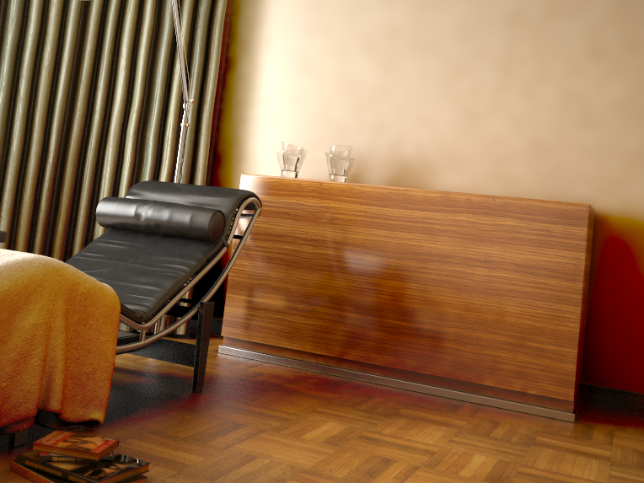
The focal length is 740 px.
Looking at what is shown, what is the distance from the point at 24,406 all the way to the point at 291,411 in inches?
40.2

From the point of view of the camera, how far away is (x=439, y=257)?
335 centimetres

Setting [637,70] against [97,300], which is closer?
[97,300]

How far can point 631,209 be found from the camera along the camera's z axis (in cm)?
344

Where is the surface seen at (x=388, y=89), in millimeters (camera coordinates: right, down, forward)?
(354, -810, 3917)

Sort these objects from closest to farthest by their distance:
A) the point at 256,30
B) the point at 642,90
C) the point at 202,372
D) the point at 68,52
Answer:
1. the point at 202,372
2. the point at 642,90
3. the point at 68,52
4. the point at 256,30

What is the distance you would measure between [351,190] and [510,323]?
36.8 inches

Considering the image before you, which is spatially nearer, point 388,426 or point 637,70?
point 388,426

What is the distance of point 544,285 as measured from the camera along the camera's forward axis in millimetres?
3168

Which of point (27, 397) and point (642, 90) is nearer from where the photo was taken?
point (27, 397)

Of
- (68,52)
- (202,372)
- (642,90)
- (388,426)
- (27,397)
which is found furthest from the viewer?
(68,52)

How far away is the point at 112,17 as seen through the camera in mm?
3881

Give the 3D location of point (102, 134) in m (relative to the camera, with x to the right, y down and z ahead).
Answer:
(-1.18, -0.58, 4.00)

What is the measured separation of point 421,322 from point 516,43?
148 cm

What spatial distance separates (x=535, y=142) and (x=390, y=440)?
1752 mm

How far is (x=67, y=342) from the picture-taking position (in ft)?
7.31

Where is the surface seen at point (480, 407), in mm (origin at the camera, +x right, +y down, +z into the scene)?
(665, 692, 3217)

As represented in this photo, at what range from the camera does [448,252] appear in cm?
333

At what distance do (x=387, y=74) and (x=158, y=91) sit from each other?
48.9 inches

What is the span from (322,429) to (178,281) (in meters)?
0.74

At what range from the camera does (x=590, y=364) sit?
351 cm

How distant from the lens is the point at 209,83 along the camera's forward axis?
13.4 ft

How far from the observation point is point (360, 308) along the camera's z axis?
3.49m
